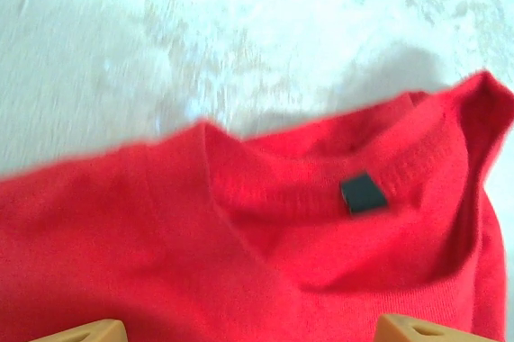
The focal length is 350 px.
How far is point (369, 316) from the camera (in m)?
0.138
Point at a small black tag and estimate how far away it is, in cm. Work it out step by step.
Pixel: (363, 196)
Edge pixels: (356, 177), (369, 210)
Apparent size = sqrt((369 - 356)^2 + (210 - 177)^2) = 35 px
True size: about 1.4 cm
Depth = focal length * true size / apparent size = 350 * 1.4 / 35 = 14.0 cm
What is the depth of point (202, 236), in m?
0.114
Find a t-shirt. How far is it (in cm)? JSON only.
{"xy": [249, 260], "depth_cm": 11.8}
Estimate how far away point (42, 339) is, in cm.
7.9
